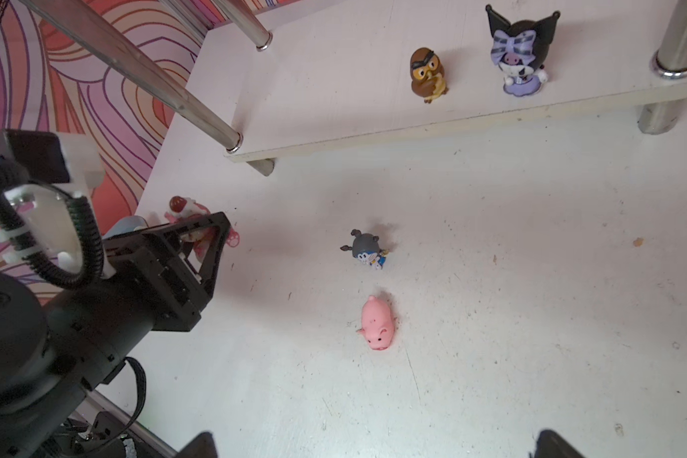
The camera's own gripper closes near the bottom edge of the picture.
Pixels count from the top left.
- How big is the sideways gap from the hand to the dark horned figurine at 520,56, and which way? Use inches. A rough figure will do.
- That's 4 in right.
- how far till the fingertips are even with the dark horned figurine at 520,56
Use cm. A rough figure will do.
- Something like 22 cm.
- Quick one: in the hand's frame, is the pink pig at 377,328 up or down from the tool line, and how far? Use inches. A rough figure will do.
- You'd move 5 in down.
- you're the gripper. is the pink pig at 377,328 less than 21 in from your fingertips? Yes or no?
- yes
